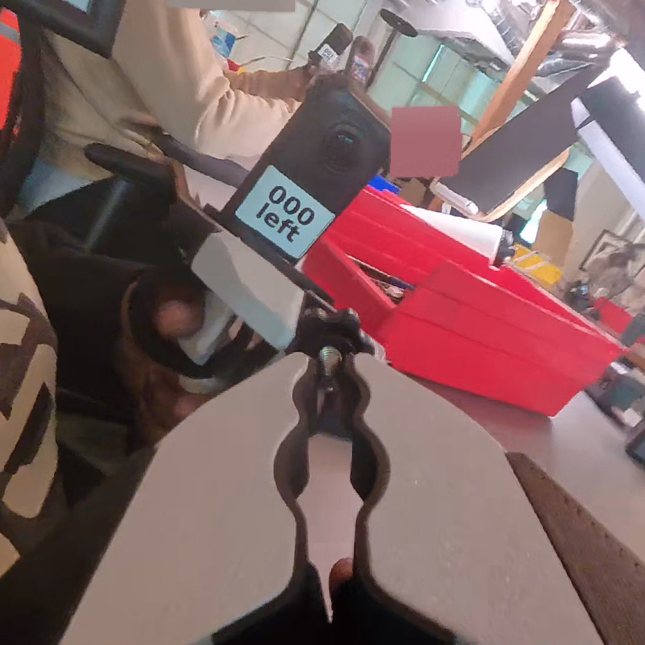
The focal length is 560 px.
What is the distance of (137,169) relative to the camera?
94.6 cm

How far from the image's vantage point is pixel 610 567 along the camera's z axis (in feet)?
0.233

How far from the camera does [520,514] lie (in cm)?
8.0

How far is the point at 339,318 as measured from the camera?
0.497 feet

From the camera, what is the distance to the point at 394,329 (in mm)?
449

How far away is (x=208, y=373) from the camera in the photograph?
8.30 inches

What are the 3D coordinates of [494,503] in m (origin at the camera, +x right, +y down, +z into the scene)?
(0.026, 0.028, 0.082)

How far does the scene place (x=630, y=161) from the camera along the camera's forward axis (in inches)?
35.64

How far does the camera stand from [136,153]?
1.035 metres

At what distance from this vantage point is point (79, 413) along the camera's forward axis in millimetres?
233
